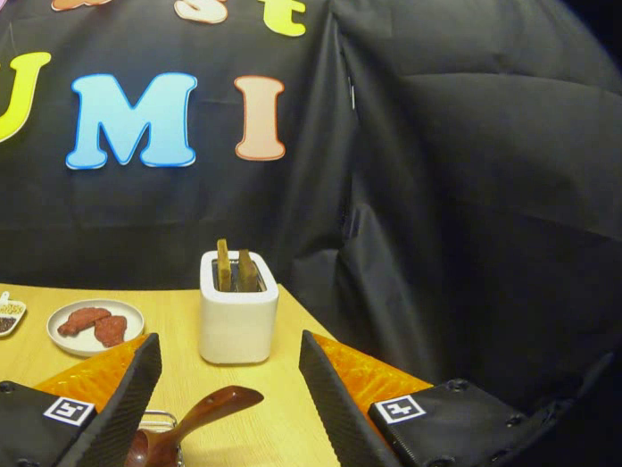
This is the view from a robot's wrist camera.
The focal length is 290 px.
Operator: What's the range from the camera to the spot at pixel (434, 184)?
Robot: 28.9 inches
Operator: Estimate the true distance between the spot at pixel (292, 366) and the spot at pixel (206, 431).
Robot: 7.8 inches
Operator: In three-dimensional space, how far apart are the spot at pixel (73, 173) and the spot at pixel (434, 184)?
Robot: 38.6 inches
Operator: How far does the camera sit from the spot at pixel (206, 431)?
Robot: 10.6 inches
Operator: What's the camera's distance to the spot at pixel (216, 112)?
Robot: 29.8 inches
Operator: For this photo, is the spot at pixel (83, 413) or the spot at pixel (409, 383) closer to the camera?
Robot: The spot at pixel (83, 413)
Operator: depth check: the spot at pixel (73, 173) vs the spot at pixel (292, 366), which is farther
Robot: The spot at pixel (73, 173)
